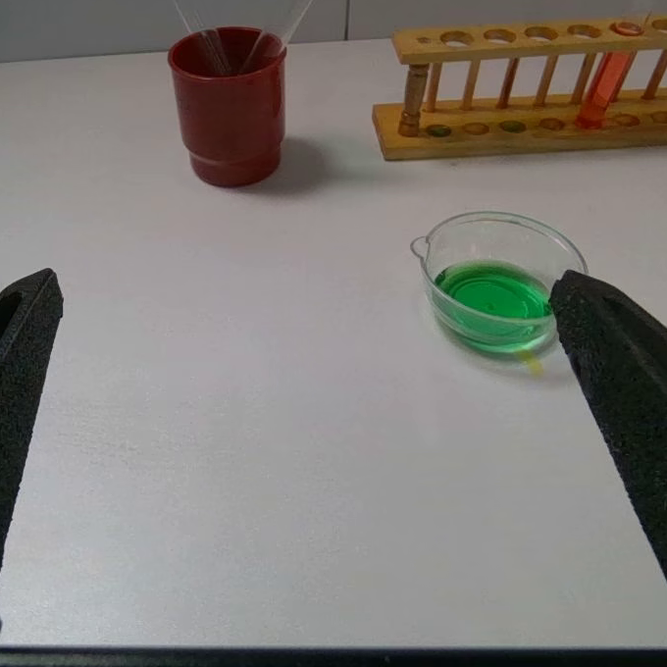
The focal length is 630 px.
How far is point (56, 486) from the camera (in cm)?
31.3
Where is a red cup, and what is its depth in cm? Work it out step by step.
Pixel: (228, 104)
Opposite edges: (178, 109), (284, 110)
Size in the image = sqrt((284 - 178)^2 + (110 - 109)^2) = 106 px
Real size: about 7.3 cm
Distance from the camera = focal length * real size / size in the image = 630 * 7.3 / 106 = 43.4 cm
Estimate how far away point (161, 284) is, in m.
0.405
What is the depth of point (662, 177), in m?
0.457
